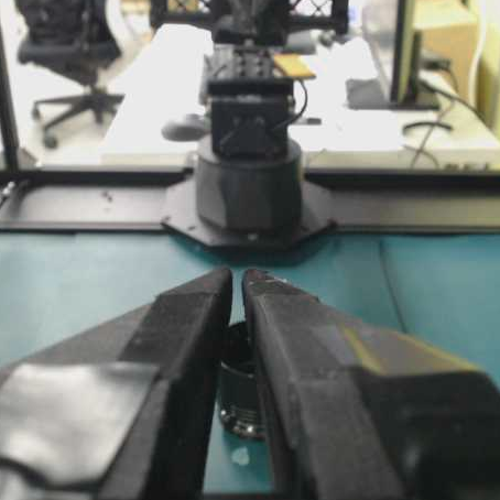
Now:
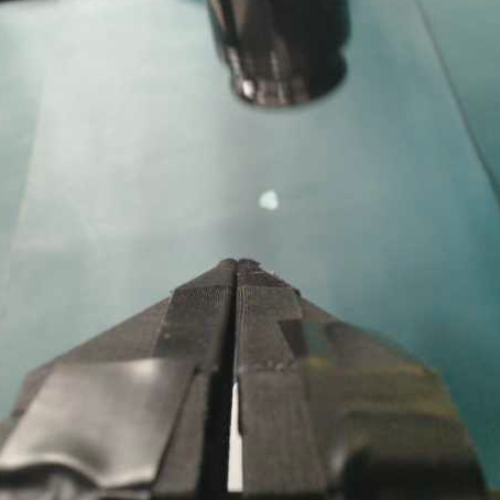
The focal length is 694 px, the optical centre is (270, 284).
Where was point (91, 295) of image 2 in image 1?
out of view
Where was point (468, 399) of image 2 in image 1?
out of view
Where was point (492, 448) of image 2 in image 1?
out of view
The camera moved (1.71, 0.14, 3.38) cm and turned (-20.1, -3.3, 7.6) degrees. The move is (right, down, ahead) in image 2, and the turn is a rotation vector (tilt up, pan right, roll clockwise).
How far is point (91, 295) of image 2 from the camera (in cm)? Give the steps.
Same point in image 1: out of view, so can't triangulate
Estimated depth ~ 45.6 cm
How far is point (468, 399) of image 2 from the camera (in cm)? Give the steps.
Same point in image 1: out of view, so can't triangulate
Estimated depth ~ 36.9 cm
